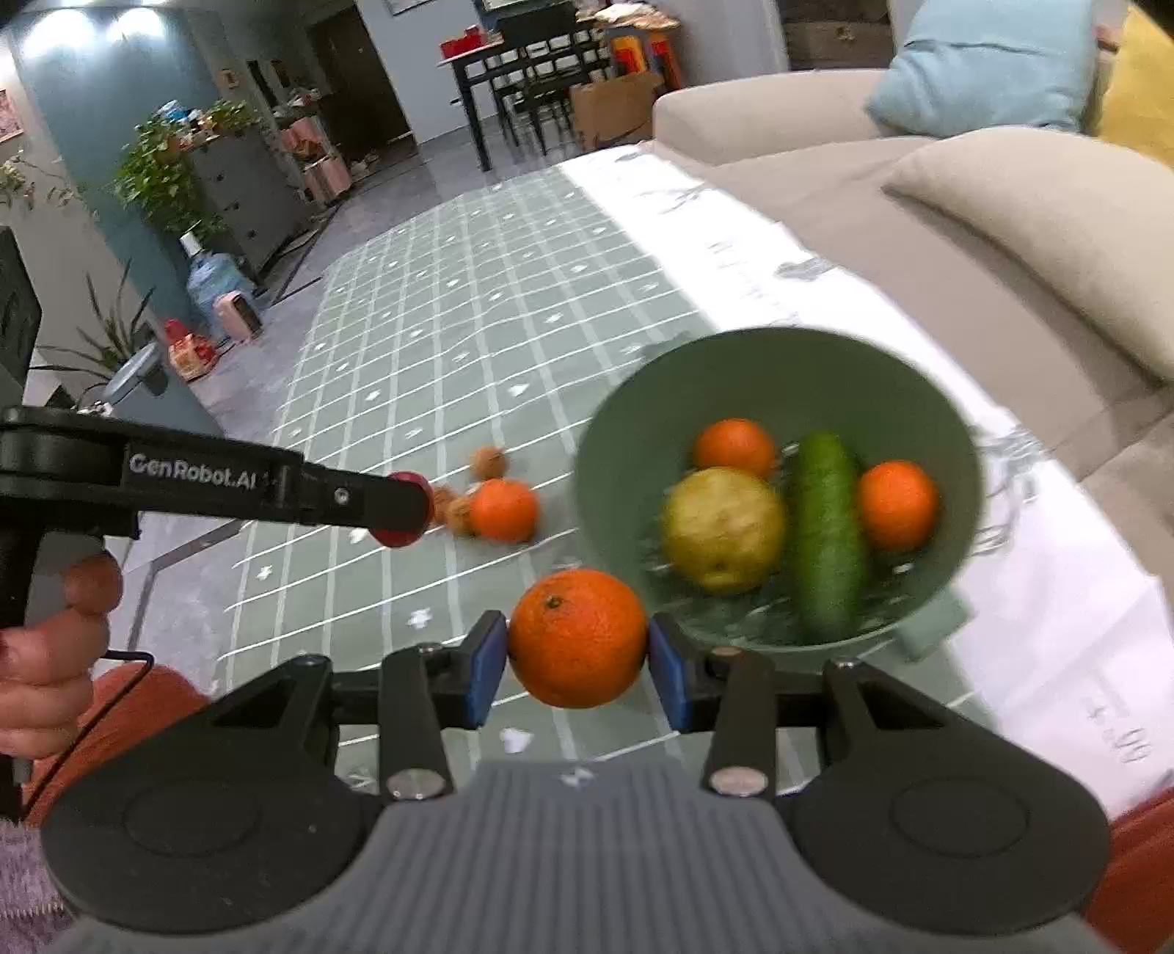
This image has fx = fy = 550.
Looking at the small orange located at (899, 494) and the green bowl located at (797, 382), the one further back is the green bowl.
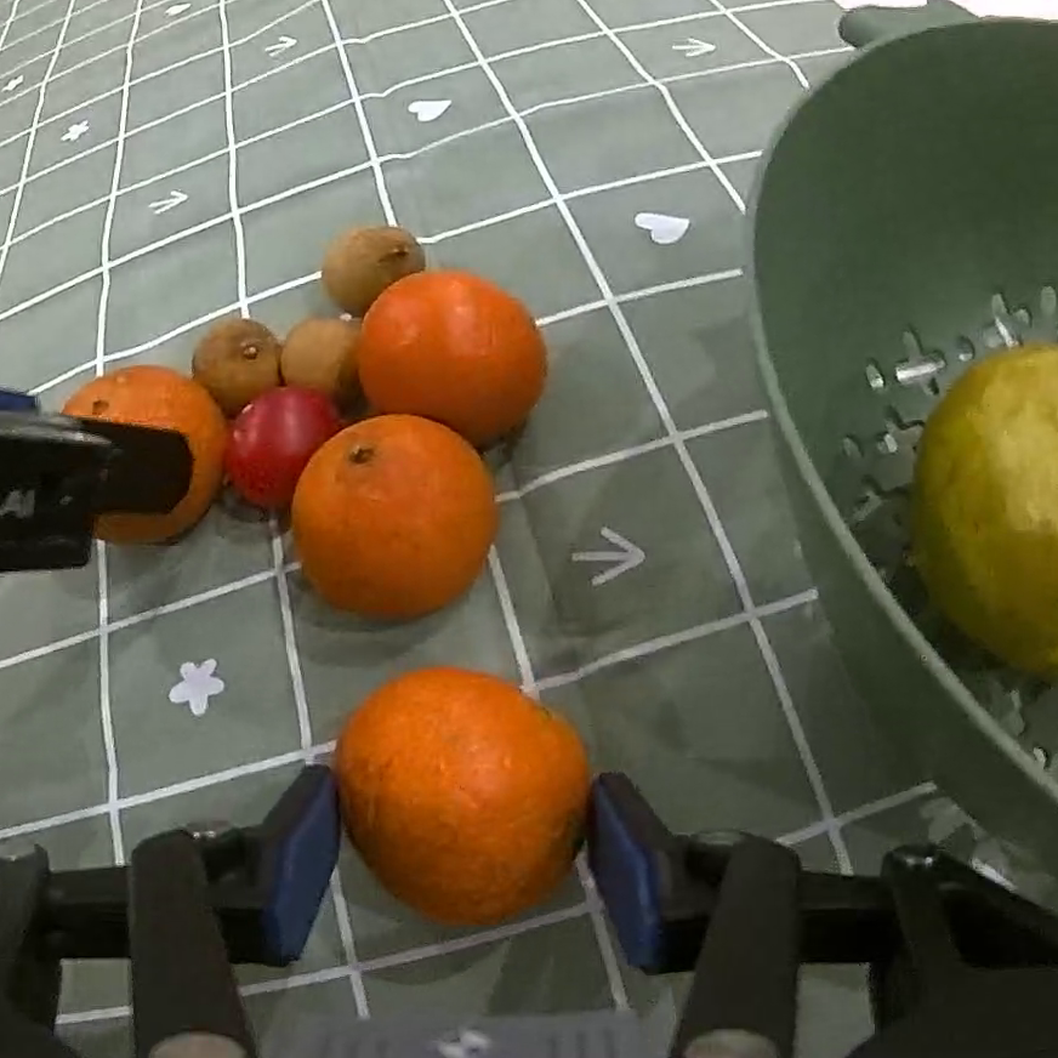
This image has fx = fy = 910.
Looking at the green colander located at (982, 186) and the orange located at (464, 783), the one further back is the green colander.
